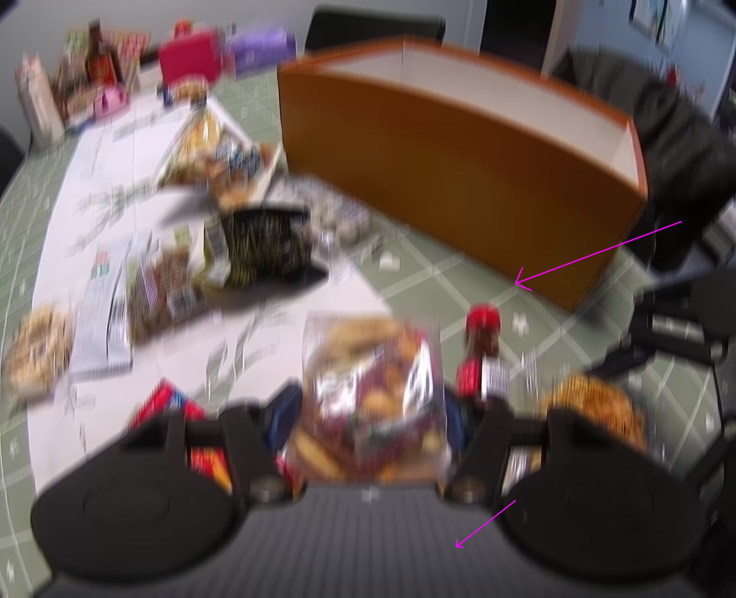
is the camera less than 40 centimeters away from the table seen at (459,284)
Yep.
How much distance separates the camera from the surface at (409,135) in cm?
Roughly 21.4 centimeters.
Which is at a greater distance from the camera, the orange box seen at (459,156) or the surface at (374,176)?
The surface at (374,176).
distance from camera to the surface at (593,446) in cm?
Roughly 7.2 centimeters.
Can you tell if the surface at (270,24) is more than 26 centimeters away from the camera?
Yep.
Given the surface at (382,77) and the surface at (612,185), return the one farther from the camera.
The surface at (382,77).
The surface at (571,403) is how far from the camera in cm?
Roughly 16.0 centimeters.
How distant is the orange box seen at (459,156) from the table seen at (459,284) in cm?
Roughly 9.1 centimeters.
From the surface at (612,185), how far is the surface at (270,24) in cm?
Roughly 76.8 centimeters.
